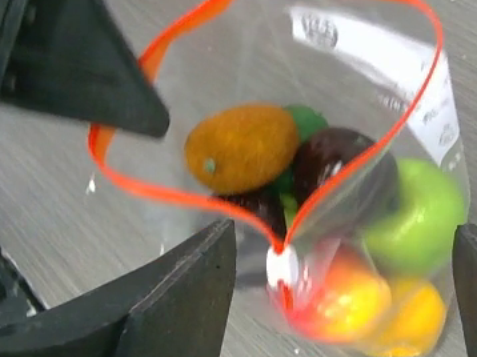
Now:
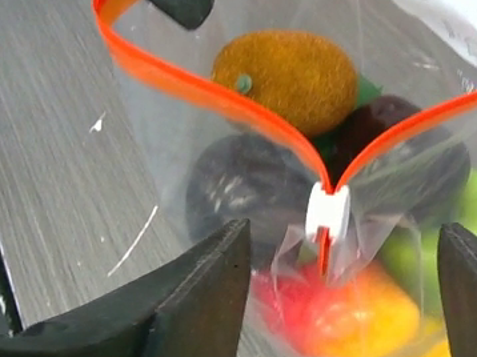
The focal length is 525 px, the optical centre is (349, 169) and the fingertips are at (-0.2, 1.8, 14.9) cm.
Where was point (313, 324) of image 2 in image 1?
[315, 312]
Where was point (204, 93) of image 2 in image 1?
[180, 201]
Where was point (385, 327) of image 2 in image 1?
[365, 301]
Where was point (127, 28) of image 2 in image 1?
[115, 158]
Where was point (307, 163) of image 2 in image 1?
[260, 232]
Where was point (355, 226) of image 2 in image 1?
[306, 264]
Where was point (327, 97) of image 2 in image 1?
[272, 156]
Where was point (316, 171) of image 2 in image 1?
[267, 238]
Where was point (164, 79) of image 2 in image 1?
[153, 197]
